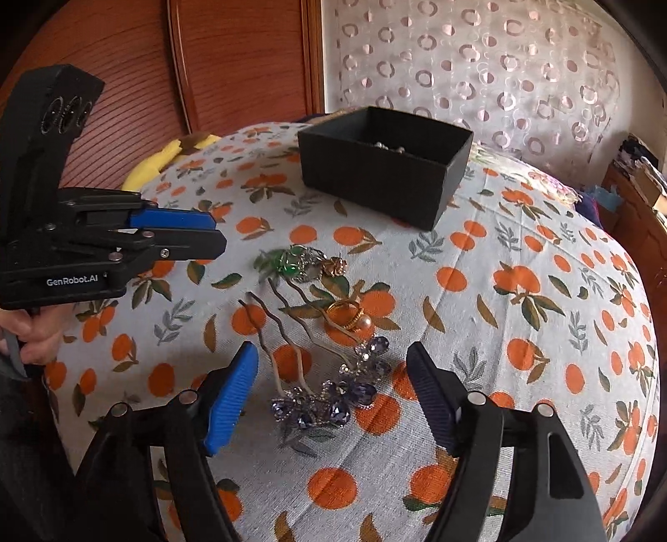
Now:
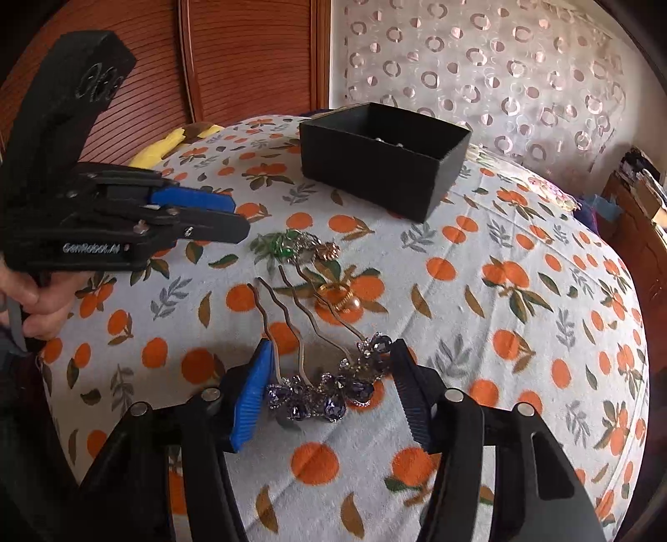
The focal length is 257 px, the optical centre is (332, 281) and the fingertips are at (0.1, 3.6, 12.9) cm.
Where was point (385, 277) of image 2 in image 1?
[396, 291]
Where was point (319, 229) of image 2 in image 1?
[323, 243]
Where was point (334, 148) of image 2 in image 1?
[335, 157]
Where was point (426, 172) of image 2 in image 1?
[432, 178]
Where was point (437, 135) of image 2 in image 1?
[439, 138]
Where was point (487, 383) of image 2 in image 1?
[503, 396]
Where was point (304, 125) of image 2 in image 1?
[302, 133]
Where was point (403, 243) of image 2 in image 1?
[411, 253]
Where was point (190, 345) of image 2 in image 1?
[197, 371]
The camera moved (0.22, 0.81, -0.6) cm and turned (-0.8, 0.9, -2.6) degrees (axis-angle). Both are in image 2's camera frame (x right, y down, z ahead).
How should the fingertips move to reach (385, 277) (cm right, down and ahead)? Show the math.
Same point in image 1: (396, 291)
Lens distortion: small
Corrected for the turn = (396, 291) rotated by (0.8, -0.9, 2.6) degrees = (391, 290)
Parallax in y = 290 - 277 = 13 px
Pixels from centre = 290 - 281 = 9 px
Depth = (focal length × move down - pixels from centre × move ahead) / parallax = (257 × 0.81 - 9 × (-0.6)) / 13 = (208.17 - (-5.4)) / 13 = 213.57 / 13 = 16.4 cm
Right of the camera = (x - centre x) × depth / focal length = (385 - 332) × 16.4 / 257 = 3.4 cm
Down from the camera = (y - centre y) × depth / focal length = (277 - 281) × 16.4 / 257 = -0.3 cm
From the fingertips = (right, down, depth) - fingertips = (3.4, -0.3, 16.4) - (0.1, 3.6, 12.9) = (3.3, -3.9, 3.5) cm
Would closing now pinch that exact spot? no
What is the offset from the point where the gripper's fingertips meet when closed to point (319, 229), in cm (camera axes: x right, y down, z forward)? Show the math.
Same point in image 1: (323, 243)
Lens distortion: small
Corrected for the turn = (323, 243) rotated by (0.8, -0.9, 2.6) degrees = (321, 239)
Parallax in y = 239 - 229 = 10 px
Pixels from centre = 239 - 281 = -42 px
Depth = (focal length × move down - pixels from centre × move ahead) / parallax = (257 × 0.81 - (-42) × (-0.6)) / 10 = (208.17 - 25.2) / 10 = 182.97 / 10 = 18.3 cm
Right of the camera = (x - centre x) × depth / focal length = (319 - 332) × 18.3 / 257 = -0.9 cm
Down from the camera = (y - centre y) × depth / focal length = (229 - 281) × 18.3 / 257 = -3.7 cm
From the fingertips = (right, down, depth) - fingertips = (-0.9, -3.7, 18.3) - (0.1, 3.6, 12.9) = (-1.0, -7.3, 5.4) cm
Would closing now pinch that exact spot? no
